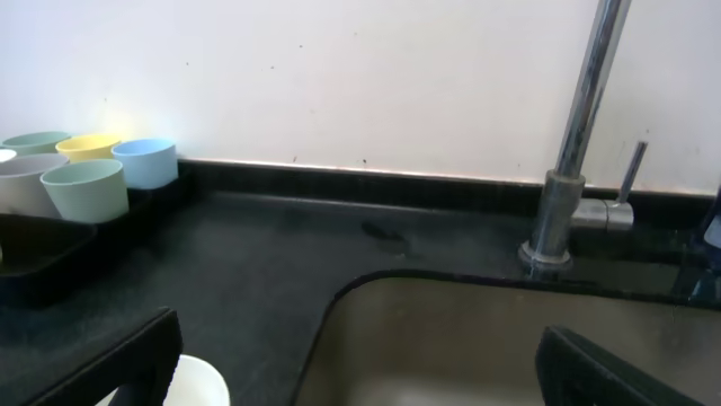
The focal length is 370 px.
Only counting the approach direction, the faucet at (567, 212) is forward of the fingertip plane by 25.7 cm.
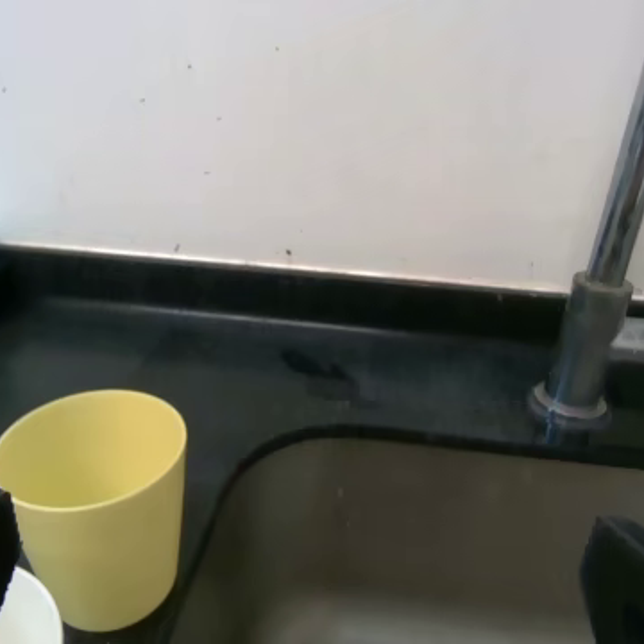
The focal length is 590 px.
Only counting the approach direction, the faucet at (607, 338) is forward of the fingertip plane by 26.1 cm.
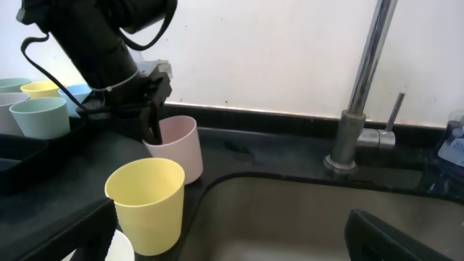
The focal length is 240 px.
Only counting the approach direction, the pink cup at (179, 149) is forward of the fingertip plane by 19.2 cm.
